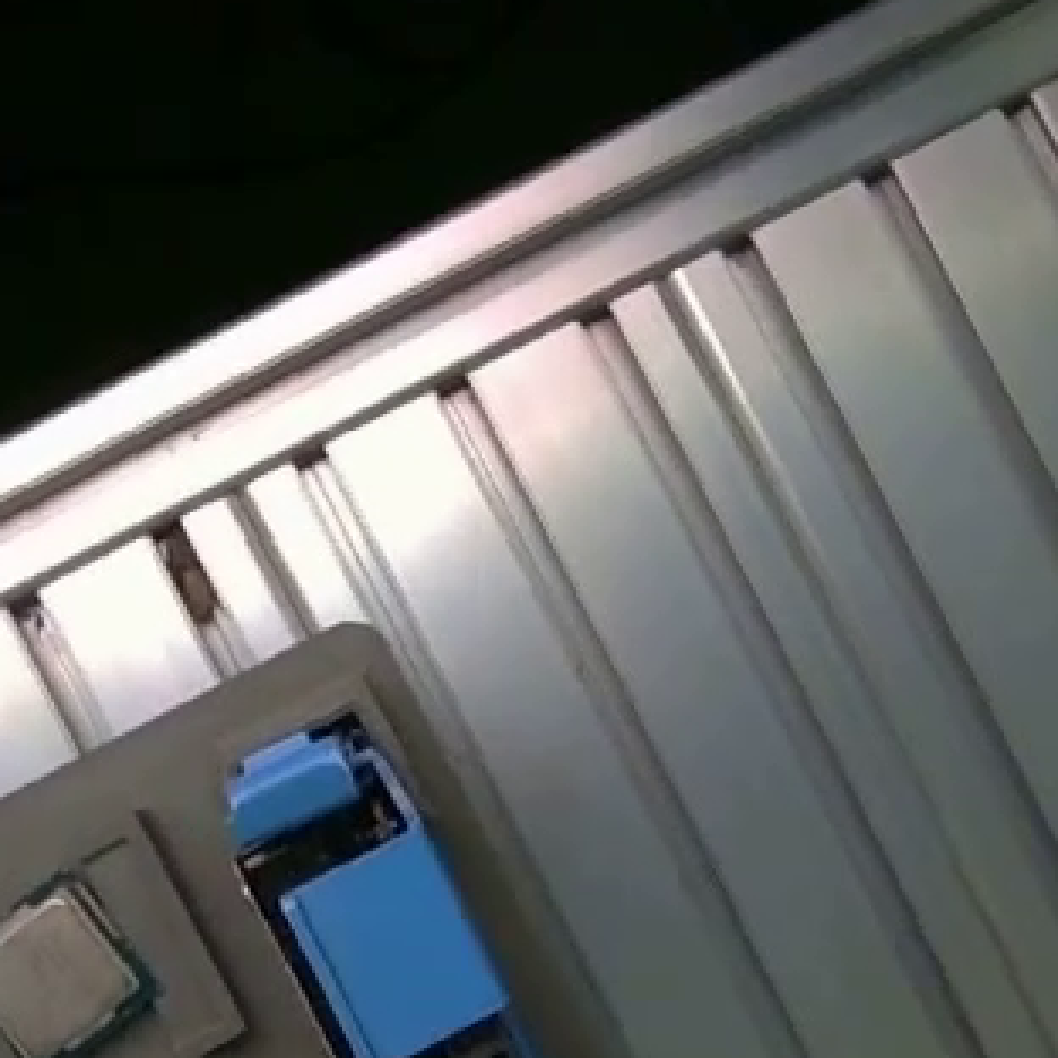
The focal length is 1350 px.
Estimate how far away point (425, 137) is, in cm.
110.8
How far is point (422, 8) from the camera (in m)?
1.11
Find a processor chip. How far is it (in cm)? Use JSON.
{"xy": [49, 971], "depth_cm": 31.1}
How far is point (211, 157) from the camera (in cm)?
110.7
